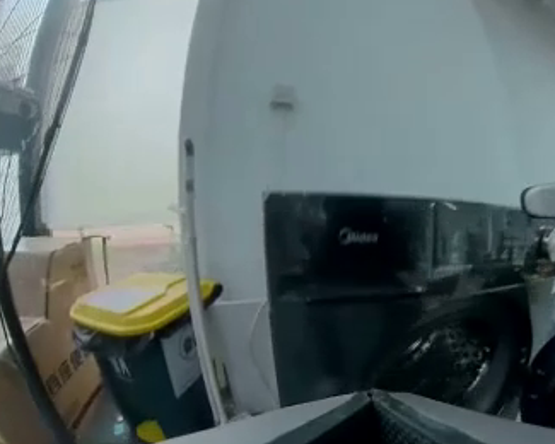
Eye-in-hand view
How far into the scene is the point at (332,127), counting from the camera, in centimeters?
Approx. 102.7 centimeters
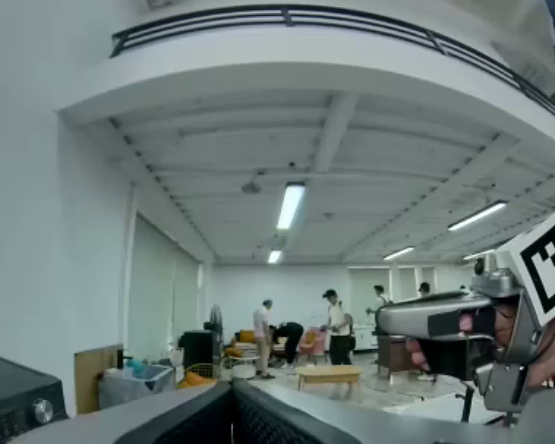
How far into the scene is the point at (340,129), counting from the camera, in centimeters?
Approx. 191.4 centimeters
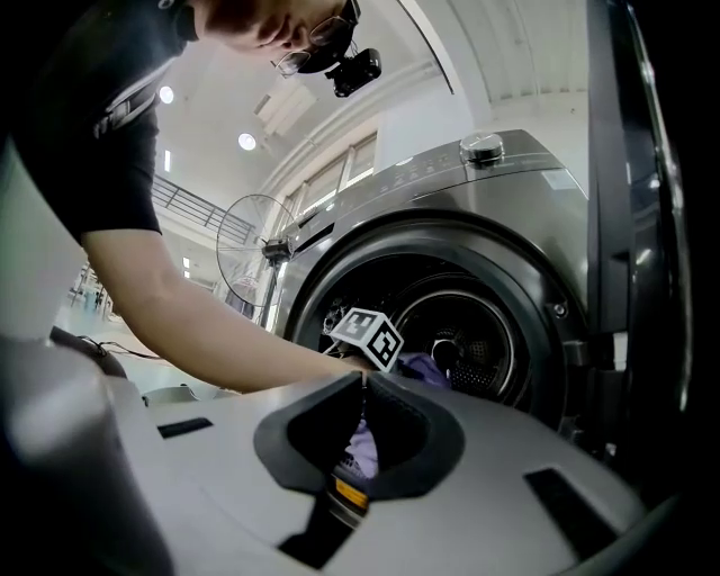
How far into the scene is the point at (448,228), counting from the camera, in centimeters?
Approx. 19.8 centimeters
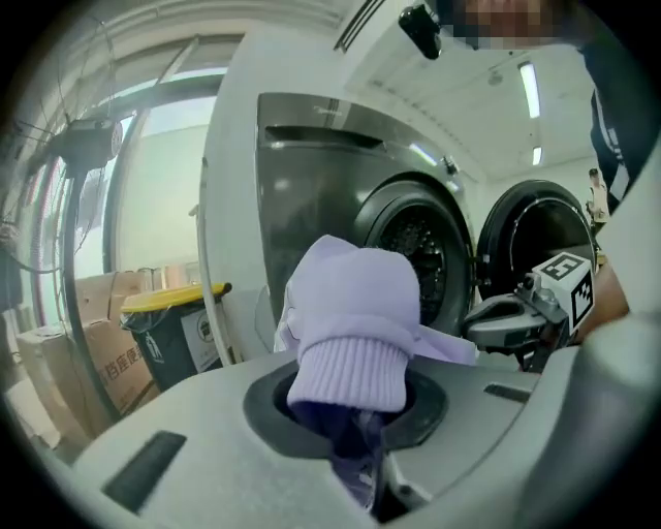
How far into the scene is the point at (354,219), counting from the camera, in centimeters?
Approx. 20.6 centimeters
